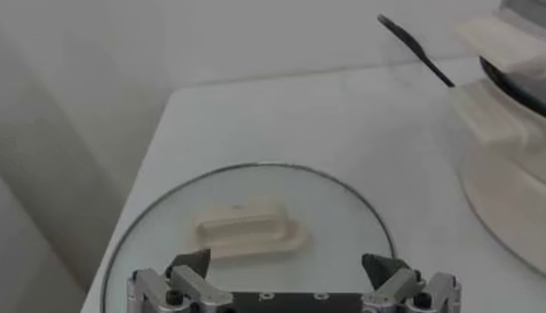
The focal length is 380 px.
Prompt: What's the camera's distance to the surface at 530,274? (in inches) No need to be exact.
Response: Approx. 13 in.

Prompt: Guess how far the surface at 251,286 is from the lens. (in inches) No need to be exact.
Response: Approx. 13 in.

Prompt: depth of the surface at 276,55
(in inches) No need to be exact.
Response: Approx. 26 in.

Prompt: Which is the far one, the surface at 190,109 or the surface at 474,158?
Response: The surface at 190,109.

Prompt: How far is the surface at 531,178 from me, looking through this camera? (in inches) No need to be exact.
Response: Approx. 12 in.

